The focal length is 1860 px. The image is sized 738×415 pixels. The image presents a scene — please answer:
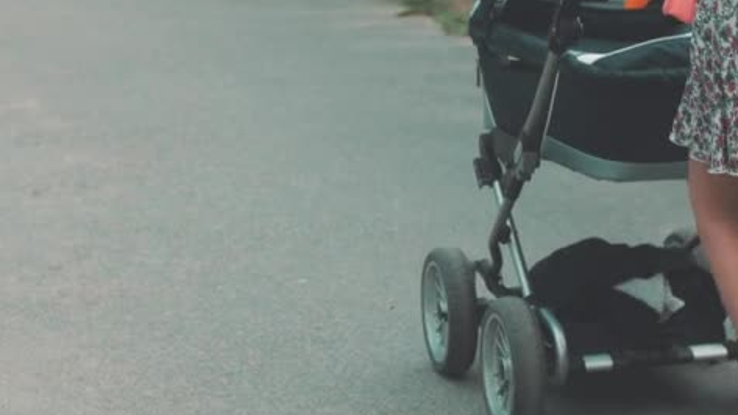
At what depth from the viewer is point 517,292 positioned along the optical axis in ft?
17.3

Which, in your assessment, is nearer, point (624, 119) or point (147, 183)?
point (624, 119)

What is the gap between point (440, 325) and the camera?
5531mm

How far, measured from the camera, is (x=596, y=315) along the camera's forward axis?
16.5 feet

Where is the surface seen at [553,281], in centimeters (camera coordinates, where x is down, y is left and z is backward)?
(21, -51, -520)

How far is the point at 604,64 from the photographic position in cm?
463

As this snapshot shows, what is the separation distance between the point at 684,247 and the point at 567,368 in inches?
30.2

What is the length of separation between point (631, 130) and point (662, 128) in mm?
79

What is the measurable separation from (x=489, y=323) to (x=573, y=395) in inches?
17.3

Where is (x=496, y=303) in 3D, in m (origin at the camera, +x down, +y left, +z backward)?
(0.25, -0.33, -4.84)

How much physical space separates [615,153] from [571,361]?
549mm

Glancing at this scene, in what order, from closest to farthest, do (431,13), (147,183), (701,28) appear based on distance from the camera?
(701,28) → (147,183) → (431,13)

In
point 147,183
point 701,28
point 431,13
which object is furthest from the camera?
point 431,13

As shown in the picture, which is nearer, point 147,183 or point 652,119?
point 652,119

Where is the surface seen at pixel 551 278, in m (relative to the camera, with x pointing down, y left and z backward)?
(0.20, -0.51, -5.22)

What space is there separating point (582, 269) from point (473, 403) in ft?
1.61

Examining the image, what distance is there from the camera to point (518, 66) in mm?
5048

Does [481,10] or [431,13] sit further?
[431,13]

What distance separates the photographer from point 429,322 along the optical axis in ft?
18.2

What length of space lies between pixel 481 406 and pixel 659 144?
0.99m

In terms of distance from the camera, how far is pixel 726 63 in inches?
157

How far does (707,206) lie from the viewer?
418 centimetres

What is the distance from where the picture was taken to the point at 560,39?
4.65m
